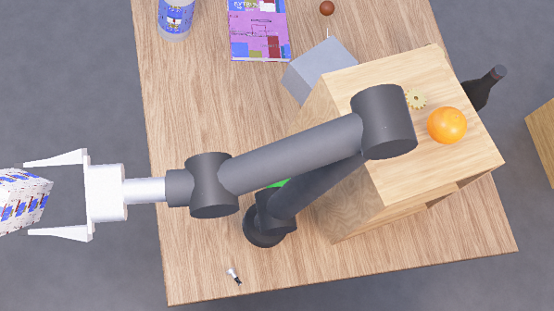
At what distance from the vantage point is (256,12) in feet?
5.04

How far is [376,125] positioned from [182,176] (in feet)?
1.00

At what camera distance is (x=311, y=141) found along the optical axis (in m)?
0.84

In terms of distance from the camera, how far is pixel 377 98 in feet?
2.68

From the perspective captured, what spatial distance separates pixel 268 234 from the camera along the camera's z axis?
1227 millimetres

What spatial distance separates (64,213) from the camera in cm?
193.1

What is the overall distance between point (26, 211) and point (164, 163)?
461 millimetres

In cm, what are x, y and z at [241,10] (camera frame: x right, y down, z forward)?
(-9.6, -39.1, 152.7)

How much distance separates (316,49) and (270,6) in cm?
21.7

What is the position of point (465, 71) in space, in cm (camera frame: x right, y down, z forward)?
(82.4, -36.9, 255.6)

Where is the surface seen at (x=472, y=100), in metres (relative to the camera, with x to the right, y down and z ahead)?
(0.452, -0.128, 1.353)

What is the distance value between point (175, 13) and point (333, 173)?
638 mm

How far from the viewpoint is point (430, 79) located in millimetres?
1206

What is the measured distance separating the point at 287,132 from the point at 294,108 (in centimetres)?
9.8

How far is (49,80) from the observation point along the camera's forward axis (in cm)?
209.6

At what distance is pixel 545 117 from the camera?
240.9 centimetres

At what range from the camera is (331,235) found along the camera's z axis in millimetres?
1342
